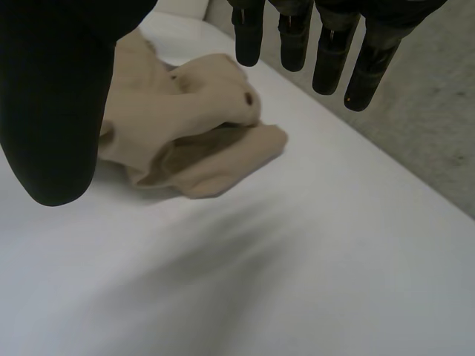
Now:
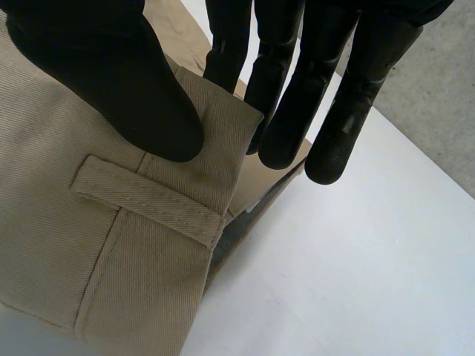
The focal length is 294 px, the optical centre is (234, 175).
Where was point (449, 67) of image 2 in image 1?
out of view
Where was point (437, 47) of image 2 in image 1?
out of view
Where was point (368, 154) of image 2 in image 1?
[447, 263]
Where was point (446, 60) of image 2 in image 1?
out of view
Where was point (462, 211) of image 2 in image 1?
out of view
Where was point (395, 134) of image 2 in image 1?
[473, 228]
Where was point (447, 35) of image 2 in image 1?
out of view
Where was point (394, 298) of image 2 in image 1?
out of view
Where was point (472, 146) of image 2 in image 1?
out of view
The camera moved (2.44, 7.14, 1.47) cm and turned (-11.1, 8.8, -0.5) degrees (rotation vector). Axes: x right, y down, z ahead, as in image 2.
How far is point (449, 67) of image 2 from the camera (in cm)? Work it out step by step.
Match in image 1: out of view, so can't triangulate
Depth by eye ≈ 52.8 cm
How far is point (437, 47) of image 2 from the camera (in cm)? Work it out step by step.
Match in image 1: out of view, so can't triangulate
Depth by eye ≈ 52.8 cm
